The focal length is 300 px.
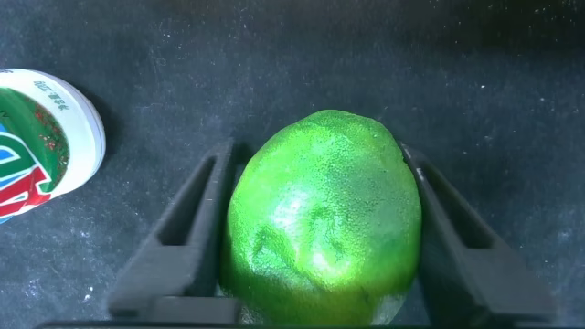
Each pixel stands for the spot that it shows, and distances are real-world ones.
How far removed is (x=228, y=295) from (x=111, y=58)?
0.101 m

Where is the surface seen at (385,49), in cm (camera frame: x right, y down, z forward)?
(3.5, -4.4, 11.0)

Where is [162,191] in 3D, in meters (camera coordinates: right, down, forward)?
(-0.058, 0.011, 0.133)

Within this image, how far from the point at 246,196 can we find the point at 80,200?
0.311 feet

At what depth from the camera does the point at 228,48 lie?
114mm

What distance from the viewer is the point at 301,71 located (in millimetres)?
114

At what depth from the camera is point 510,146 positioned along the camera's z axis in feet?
0.381

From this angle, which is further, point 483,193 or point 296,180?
point 483,193

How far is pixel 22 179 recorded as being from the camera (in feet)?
0.300

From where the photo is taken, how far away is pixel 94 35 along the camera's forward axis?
11.5 centimetres

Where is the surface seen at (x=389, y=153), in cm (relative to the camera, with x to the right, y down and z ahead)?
(3.2, -0.5, 9.7)

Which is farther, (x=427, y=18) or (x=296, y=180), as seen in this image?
(x=427, y=18)

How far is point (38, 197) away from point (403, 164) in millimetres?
126

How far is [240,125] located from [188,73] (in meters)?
0.029

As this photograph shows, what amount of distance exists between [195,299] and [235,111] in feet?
0.245

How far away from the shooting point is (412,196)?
9.6 centimetres

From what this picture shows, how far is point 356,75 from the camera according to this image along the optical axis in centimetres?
11.4

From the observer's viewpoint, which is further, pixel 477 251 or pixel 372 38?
pixel 372 38

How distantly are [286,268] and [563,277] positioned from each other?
0.133m

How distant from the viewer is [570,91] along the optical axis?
0.109 metres

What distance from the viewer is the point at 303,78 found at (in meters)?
0.115
